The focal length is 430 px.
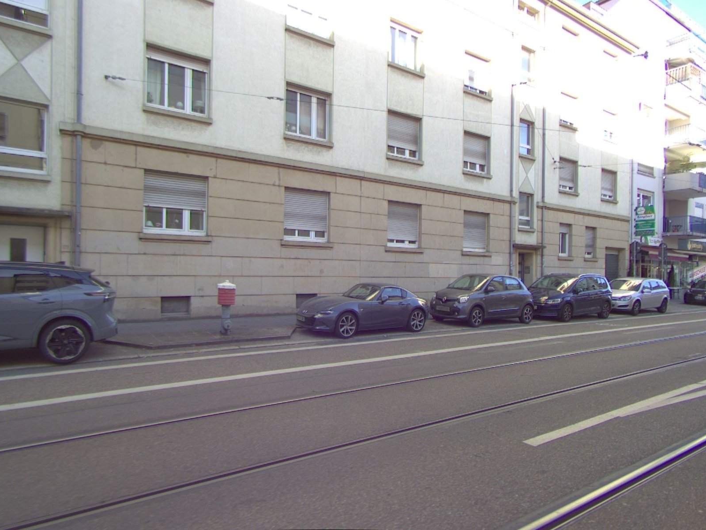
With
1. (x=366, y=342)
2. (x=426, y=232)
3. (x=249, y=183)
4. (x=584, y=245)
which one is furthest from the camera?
(x=584, y=245)

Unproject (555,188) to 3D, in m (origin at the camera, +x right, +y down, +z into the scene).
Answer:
(10.25, -3.71, 22.60)

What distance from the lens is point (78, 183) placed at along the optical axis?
33.9 ft

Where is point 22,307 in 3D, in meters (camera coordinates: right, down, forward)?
(-5.25, 0.65, 6.65)

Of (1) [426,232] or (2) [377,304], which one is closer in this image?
(2) [377,304]

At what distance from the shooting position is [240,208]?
12.8 meters

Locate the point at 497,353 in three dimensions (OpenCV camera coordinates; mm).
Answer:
(2615, 1547, 8016)

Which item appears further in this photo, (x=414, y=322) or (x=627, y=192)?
(x=627, y=192)

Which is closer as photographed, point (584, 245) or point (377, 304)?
point (377, 304)

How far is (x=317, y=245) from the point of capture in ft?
46.9

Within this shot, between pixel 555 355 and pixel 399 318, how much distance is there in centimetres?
435

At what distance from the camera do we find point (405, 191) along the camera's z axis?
16576 millimetres

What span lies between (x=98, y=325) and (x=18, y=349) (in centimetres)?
165

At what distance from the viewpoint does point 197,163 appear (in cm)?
1202

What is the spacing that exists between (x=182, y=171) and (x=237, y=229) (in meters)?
2.15

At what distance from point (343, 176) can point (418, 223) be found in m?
3.84

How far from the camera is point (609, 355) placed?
26.0ft

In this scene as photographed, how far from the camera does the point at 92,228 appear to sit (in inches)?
413

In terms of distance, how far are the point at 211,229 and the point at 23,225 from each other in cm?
443

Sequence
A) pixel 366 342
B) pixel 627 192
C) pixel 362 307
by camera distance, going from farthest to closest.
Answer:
pixel 627 192 > pixel 362 307 > pixel 366 342

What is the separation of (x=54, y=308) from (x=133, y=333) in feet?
7.45

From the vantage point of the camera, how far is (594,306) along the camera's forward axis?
1696 cm

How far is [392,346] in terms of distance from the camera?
873 centimetres
